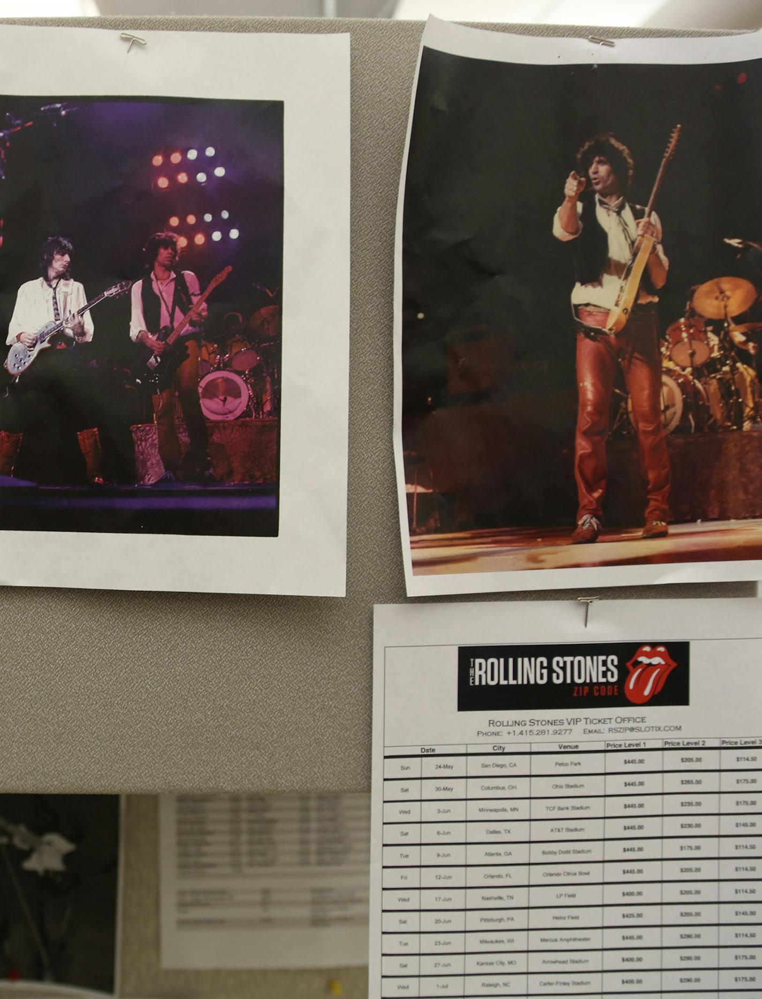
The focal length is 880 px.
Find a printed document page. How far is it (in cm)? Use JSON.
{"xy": [264, 880], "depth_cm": 58.0}
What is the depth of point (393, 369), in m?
0.447
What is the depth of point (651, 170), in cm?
44.6
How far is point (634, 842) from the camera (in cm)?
46.7
